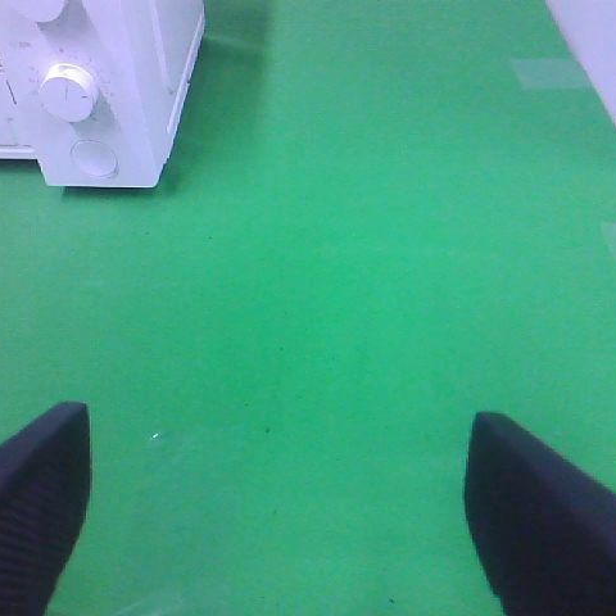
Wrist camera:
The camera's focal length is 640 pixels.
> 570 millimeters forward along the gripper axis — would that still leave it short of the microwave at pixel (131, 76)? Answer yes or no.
no
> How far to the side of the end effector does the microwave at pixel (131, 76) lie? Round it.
left: 4 inches
